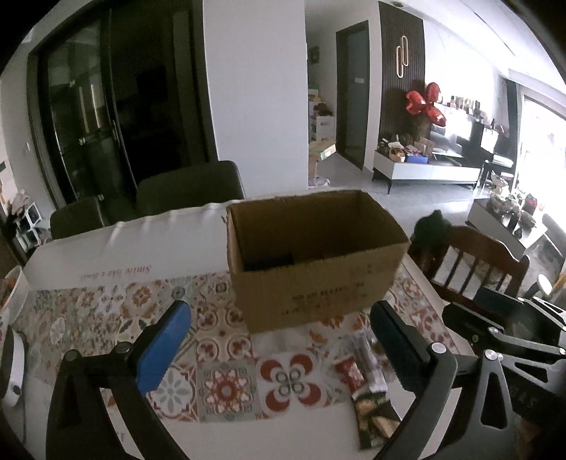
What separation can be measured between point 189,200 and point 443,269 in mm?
1719

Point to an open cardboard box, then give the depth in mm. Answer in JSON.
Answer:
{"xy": [314, 269], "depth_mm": 237}

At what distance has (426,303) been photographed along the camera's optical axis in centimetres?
33.6

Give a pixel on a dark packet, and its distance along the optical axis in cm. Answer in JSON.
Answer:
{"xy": [269, 259], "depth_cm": 41.4}

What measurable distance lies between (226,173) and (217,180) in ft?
0.114

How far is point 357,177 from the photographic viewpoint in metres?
2.523

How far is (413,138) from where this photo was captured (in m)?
2.060

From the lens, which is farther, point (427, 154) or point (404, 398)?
point (427, 154)

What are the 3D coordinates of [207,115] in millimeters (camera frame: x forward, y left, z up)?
(1090, 431, 742)

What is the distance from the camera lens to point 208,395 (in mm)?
242

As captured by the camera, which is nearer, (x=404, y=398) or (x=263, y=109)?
(x=404, y=398)

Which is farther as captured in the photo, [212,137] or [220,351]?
[212,137]

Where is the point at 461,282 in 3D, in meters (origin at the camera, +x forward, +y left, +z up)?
(1.182, -1.355, -0.309)

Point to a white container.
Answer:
(13, 293)

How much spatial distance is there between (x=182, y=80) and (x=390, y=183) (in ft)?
7.132

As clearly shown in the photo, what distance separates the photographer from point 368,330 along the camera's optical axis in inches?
12.36

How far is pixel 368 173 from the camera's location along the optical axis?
2541 millimetres

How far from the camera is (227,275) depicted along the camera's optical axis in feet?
1.392

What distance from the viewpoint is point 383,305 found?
0.095m

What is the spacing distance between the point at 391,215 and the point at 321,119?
342.1 cm
